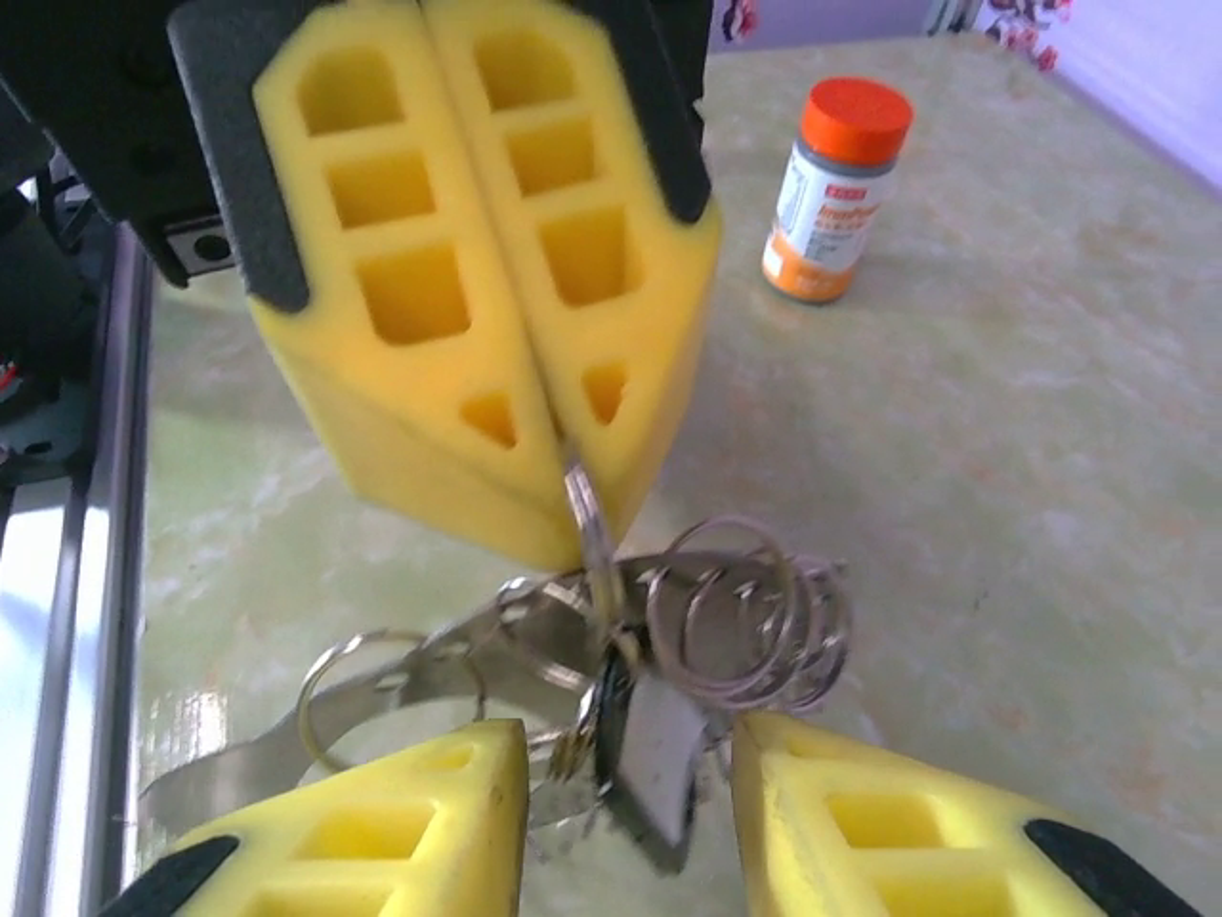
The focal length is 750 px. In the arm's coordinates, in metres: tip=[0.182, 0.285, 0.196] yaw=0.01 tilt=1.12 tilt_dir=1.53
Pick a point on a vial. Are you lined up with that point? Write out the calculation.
Vial: at (854, 119)
Where the gripper would land if lowered straight down: below the picture
Gap right in the picture ≈ 0.119 m
Gap up in the picture ≈ 0.315 m
Picture right, in the arm's axes = (cos(yaw), sin(yaw)) = (cos(0.01), sin(0.01)) = (1.000, 0.010)
Picture up, in the arm's axes = (-sin(yaw), cos(yaw)) = (-0.010, 1.000)
Move = gap right × picture right + gap up × picture up = 0.119 × (1.000, 0.010) + 0.315 × (-0.010, 1.000) = (0.116, 0.316) m
New position = tip + move = (0.182, 0.285) + (0.116, 0.316) = (0.298, 0.601) m
Distance to move = √(0.116² + 0.316²) = 0.337 m
Lined up (within 0.02 m)? 0.337 ≥ 0.02, so no
